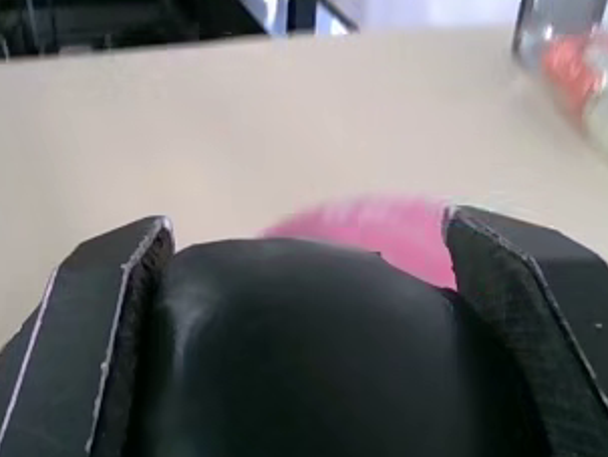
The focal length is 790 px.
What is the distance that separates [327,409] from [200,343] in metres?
0.013

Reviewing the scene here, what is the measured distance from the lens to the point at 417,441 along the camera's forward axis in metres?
0.068

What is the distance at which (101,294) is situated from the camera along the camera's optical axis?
7.3 cm

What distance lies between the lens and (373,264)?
87 mm

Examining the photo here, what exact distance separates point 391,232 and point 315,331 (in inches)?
9.50

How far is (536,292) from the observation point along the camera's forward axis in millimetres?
74

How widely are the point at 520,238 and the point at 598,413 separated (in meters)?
0.023

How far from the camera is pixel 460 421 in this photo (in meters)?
0.070

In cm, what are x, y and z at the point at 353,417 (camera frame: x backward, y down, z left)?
(-6.8, 1.6, -0.4)

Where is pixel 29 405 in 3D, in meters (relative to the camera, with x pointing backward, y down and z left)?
(-0.062, 0.014, 0.022)

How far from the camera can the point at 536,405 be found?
0.241 ft

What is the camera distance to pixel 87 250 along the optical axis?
0.273 ft

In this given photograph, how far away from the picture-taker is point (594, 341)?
68 mm

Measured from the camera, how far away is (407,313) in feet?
0.262

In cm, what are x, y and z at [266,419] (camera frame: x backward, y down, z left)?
(-6.7, 1.6, 0.3)

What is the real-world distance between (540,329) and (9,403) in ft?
0.154
